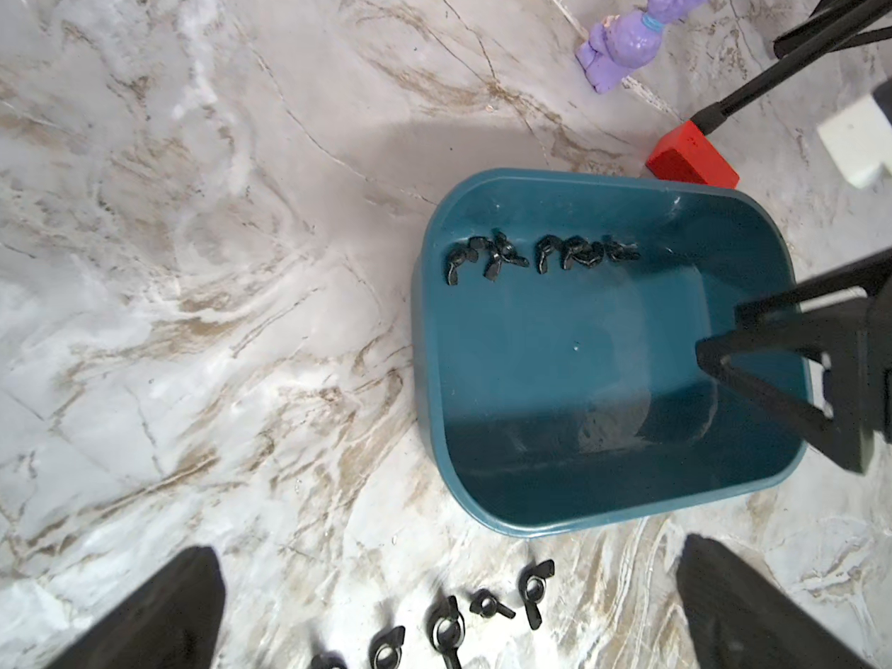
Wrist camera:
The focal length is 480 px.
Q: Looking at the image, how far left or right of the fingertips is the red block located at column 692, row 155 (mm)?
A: 168 mm to the right
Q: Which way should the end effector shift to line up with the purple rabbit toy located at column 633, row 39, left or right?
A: right
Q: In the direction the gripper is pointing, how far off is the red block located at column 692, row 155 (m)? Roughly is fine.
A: 0.27 m
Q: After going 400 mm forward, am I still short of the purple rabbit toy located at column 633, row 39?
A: no
